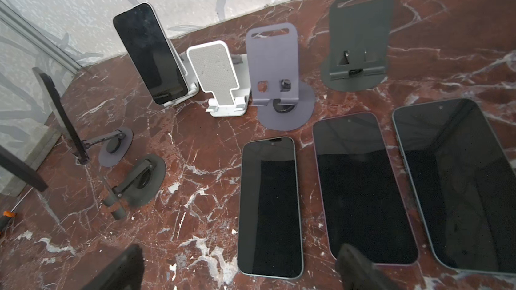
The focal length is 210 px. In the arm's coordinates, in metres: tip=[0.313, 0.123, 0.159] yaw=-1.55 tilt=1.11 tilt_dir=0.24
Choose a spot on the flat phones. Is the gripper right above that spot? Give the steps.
Flat phones: at (270, 205)
Going straight down, the gripper lands at: (294, 270)
Gap right in the image: about -0.018 m
Gap up in the image: about 0.061 m
Image right, in the arm's axes = (cos(yaw), sin(yaw)) = (cos(-1.55), sin(-1.55)) = (0.021, -1.000)
Image up, in the arm's axes = (-sin(yaw), cos(yaw)) = (1.000, 0.021)
Move = gap right * image right + gap up * image up = -0.018 * (0.021, -1.000) + 0.061 * (1.000, 0.021) = (0.061, 0.019) m
Target = tip + move = (0.313, 0.123) + (0.061, 0.019) = (0.374, 0.142) m
Distance to move = sqrt(0.061^2 + 0.019^2) = 0.064 m
Lined up (within 0.02 m)? 0.064 >= 0.02, so no
